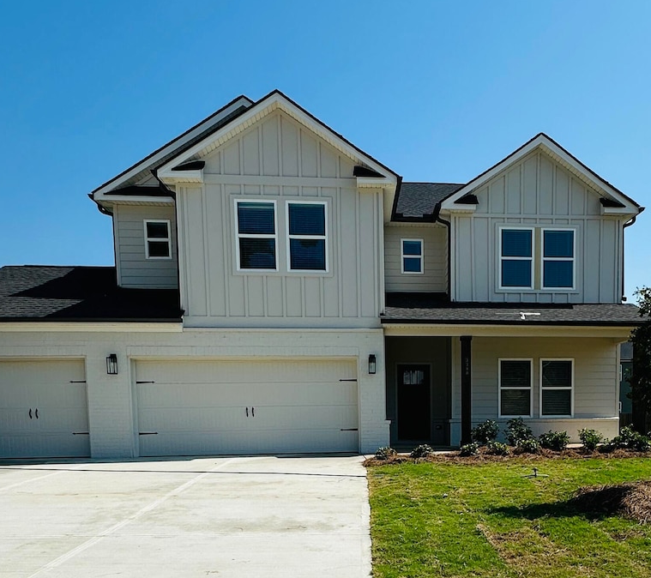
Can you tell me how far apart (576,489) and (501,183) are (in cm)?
746

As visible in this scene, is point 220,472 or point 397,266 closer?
point 220,472

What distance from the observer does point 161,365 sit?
994cm

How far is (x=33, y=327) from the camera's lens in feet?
31.0

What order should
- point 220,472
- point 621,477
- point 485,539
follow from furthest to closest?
point 220,472, point 621,477, point 485,539

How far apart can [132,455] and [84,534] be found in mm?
4668

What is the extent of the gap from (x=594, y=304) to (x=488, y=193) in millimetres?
3869

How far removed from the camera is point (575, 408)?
36.4ft

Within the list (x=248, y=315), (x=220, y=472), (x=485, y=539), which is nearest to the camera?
(x=485, y=539)

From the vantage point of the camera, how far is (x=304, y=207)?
32.6 feet

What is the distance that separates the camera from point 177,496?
6832 mm

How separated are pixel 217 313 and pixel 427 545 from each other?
261 inches

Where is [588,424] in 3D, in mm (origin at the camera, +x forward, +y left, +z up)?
(10937, -6513, -3329)

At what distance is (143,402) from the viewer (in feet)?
32.5

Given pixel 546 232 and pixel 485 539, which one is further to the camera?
pixel 546 232

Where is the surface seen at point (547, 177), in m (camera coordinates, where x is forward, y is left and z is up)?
(11.30, -5.67, 2.86)

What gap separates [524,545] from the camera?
4.44 meters

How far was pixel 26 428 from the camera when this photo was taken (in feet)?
32.1

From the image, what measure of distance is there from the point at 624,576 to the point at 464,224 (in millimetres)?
8567

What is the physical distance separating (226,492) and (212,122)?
9550 mm

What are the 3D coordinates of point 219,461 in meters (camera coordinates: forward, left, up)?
(9.30, 2.19, -3.56)

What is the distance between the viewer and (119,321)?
944cm

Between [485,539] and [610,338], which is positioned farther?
[610,338]
